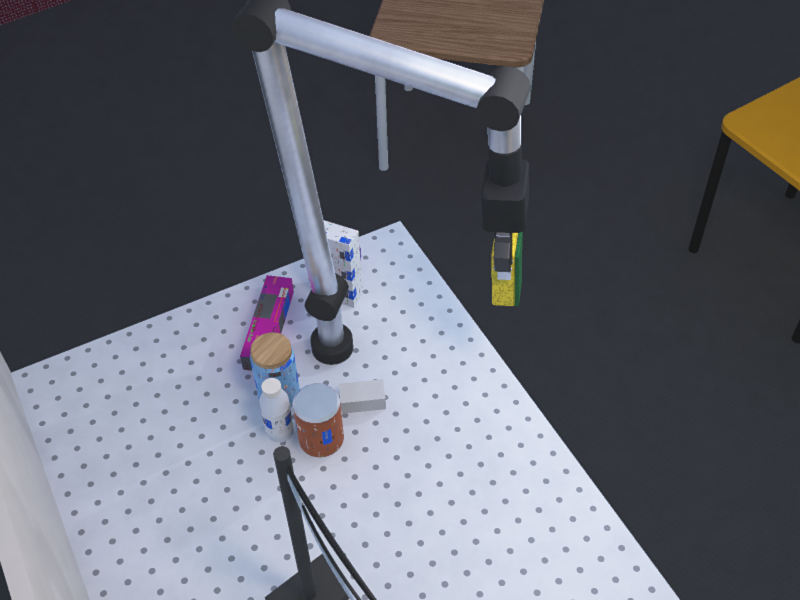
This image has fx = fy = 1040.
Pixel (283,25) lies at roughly one hundred twenty-nine centimetres from the camera.
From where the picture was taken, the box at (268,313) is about one hundred eighty-two centimetres away.
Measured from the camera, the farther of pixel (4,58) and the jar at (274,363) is pixel (4,58).
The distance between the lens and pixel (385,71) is one hundred twenty-nine centimetres.
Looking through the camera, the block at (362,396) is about one hundred seventy-one centimetres away.
